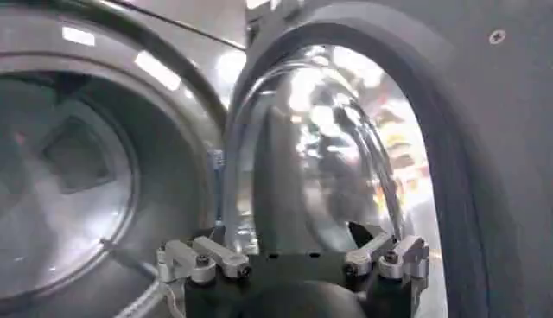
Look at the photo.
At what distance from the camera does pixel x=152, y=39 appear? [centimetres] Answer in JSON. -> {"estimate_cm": 48.5}
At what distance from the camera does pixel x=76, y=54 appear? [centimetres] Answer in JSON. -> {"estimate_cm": 42.5}
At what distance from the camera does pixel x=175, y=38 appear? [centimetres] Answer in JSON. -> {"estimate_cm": 51.3}
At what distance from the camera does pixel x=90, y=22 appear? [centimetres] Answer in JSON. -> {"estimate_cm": 42.8}
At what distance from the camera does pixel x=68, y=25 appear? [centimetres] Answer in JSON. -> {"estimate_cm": 41.3}
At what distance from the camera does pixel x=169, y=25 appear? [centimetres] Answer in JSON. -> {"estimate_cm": 50.6}
